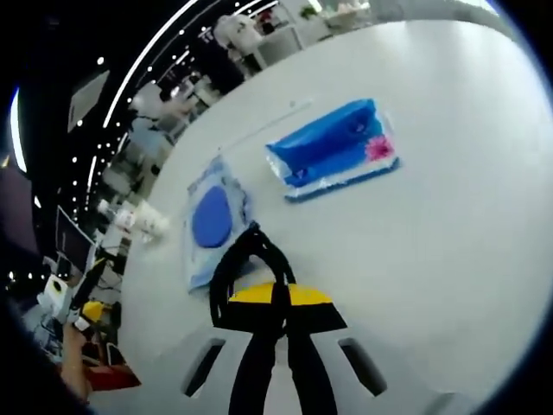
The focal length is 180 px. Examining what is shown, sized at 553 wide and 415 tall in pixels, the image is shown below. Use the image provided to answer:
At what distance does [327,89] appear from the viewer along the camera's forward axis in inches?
11.42

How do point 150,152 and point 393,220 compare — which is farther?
point 150,152

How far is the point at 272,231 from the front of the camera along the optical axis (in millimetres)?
194

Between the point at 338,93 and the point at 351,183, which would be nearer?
the point at 351,183

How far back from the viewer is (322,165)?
0.638 feet

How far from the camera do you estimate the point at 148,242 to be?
1.332 ft

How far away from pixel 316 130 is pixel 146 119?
2948 mm

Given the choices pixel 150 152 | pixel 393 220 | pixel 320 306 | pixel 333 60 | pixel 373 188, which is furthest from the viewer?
pixel 150 152

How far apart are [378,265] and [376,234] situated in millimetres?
26

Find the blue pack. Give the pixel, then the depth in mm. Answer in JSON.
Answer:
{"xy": [333, 149], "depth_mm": 189}

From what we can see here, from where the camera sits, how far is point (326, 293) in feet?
0.431

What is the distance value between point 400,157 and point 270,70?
738 millimetres

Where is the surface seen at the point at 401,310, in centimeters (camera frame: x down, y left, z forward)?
(7.6, -8.6, 9.2)

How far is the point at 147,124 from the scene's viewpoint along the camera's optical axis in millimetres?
2008

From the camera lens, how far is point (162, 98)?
221.0cm

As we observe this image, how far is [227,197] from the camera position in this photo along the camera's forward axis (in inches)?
10.16

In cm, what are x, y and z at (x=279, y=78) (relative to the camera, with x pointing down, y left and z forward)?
(-39.8, 0.2, 48.3)

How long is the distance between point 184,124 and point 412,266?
9.967 ft
